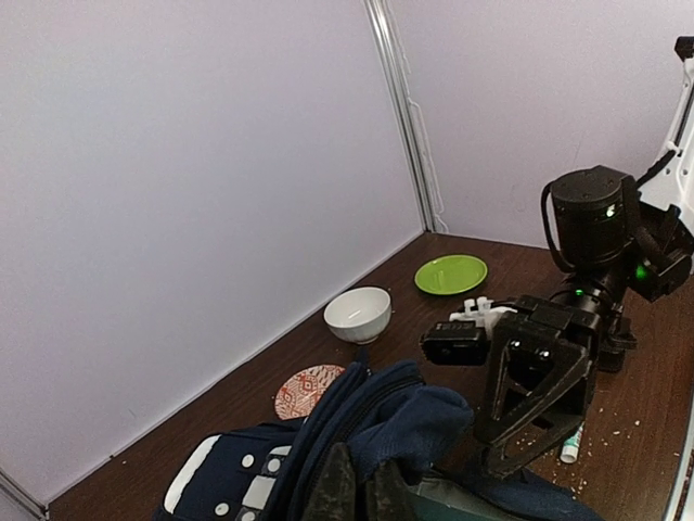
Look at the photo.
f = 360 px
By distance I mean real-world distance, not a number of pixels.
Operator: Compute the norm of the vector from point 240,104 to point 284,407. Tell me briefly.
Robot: Estimated: 53.9 cm.
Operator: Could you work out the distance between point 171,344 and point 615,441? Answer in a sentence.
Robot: The distance is about 70.9 cm.
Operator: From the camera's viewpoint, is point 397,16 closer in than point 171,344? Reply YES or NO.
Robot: NO
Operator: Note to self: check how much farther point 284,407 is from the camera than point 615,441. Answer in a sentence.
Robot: The gap is 16.9 cm.
